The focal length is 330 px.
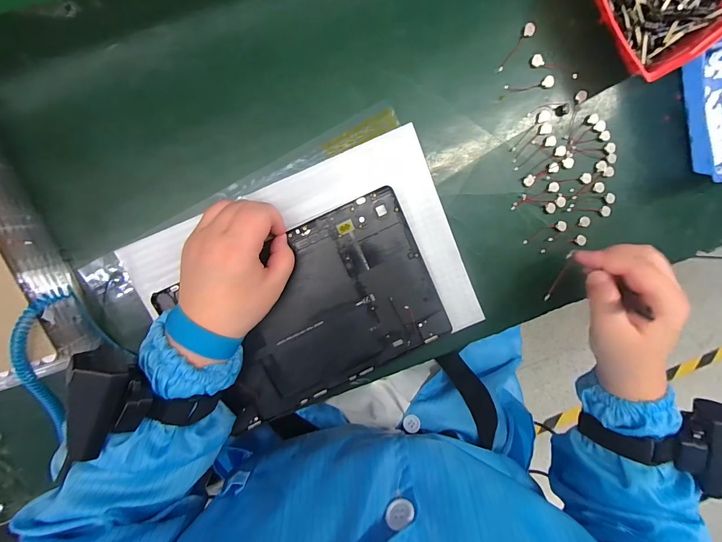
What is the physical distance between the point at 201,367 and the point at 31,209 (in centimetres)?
19.6

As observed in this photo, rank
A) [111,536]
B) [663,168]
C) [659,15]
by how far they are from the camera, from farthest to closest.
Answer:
[663,168]
[659,15]
[111,536]

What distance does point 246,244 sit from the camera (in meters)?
0.24

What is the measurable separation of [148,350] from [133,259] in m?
0.09

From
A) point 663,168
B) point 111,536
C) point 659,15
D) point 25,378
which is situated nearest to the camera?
point 111,536

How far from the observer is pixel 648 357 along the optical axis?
10.08 inches

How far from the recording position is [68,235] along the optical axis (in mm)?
288

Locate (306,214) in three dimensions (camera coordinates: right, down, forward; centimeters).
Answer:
(-4.9, -5.0, 29.9)

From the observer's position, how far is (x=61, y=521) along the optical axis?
0.24 m

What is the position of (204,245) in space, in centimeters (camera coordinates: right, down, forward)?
(-11.2, -1.8, 23.8)

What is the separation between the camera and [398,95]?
0.957 ft

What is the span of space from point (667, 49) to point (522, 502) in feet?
1.29

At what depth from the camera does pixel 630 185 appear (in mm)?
329

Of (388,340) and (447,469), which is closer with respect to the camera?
(447,469)

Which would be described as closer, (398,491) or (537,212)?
(398,491)

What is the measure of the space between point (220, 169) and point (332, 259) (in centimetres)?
13.4

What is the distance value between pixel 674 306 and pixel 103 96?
0.47 metres

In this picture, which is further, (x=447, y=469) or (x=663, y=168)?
(x=663, y=168)

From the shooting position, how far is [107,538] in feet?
0.76

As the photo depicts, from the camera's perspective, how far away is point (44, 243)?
0.28m

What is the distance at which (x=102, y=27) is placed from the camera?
0.846ft

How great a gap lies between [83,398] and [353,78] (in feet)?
1.02

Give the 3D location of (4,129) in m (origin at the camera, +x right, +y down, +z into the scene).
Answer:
(-0.273, -0.108, 0.255)
